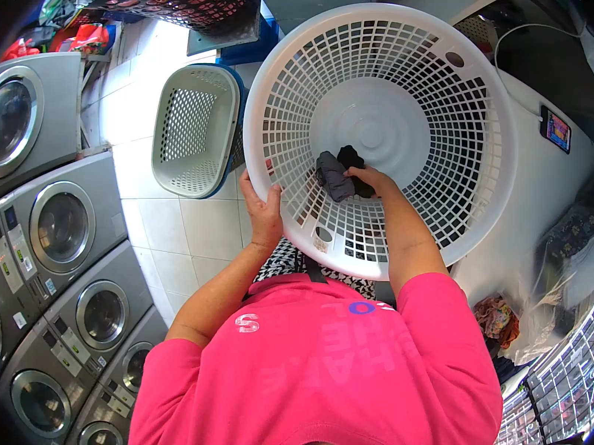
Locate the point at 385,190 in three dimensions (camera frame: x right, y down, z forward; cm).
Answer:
(17.4, -6.5, 42.5)

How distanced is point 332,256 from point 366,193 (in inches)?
11.09

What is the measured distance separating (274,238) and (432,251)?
235 millimetres

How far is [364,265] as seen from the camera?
1.243ft

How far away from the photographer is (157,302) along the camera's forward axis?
1.93 metres

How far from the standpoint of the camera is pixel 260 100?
11.72 inches

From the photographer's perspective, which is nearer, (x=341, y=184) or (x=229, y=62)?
(x=341, y=184)

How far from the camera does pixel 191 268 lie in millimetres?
1570

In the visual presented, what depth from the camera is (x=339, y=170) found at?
54.6 cm

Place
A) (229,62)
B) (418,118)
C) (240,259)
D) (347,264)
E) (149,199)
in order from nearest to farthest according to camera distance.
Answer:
(240,259) → (347,264) → (418,118) → (229,62) → (149,199)

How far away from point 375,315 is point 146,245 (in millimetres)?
1861

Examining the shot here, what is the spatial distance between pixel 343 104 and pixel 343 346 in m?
0.55

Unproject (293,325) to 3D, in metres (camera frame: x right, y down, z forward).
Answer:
(-0.005, 0.113, 0.232)

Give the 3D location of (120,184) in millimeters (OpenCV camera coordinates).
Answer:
(-1440, -324, 1425)

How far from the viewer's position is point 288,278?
417mm

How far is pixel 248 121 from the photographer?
30.4 centimetres

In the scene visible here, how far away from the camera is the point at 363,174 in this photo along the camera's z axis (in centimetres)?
50.3

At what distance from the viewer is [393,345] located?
0.19 m

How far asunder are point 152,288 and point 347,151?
2132 mm

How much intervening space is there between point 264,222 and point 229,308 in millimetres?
145

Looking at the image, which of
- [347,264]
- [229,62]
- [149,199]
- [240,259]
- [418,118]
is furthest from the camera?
[149,199]

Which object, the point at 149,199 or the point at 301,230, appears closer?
the point at 301,230
